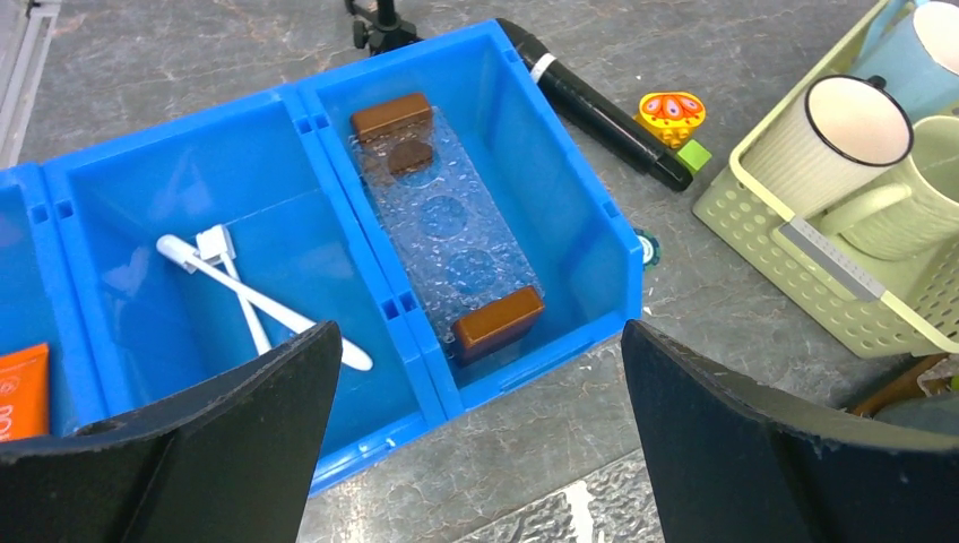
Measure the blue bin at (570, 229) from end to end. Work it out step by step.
Actual size ≈ 24.2 cm
Edges: (409, 46), (559, 363)
Apparent size = √((559 - 409)² + (363 - 46)²) = 351 px
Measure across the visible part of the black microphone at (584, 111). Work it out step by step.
Actual size ≈ 3.3 cm
Edges: (575, 124), (599, 94)
Apparent size = √((599 - 575)² + (124 - 94)²) = 38 px
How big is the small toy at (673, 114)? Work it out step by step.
Actual size ≈ 5.3 cm
Edges: (648, 94), (693, 131)
Apparent size = √((693 - 648)² + (131 - 94)²) = 58 px
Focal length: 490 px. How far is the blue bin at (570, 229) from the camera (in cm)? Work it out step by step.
Distance = focal length × actual size / apparent size = 490 × 24.2 / 351 = 33.8 cm
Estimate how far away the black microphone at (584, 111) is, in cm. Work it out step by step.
Distance = focal length × actual size / apparent size = 490 × 3.3 / 38 = 42.6 cm
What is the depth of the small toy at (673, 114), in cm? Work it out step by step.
Distance = focal length × actual size / apparent size = 490 × 5.3 / 58 = 44.8 cm
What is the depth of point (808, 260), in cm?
37.4
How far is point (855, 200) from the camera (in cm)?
39.1
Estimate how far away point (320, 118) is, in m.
0.315
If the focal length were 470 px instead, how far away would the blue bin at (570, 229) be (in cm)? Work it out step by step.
Distance = focal length × actual size / apparent size = 470 × 24.2 / 351 = 32.4 cm
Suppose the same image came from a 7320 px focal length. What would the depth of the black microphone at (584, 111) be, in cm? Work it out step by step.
Distance = focal length × actual size / apparent size = 7320 × 3.3 / 38 = 635.7 cm
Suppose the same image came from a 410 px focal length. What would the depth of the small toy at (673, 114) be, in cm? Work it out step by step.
Distance = focal length × actual size / apparent size = 410 × 5.3 / 58 = 37.5 cm
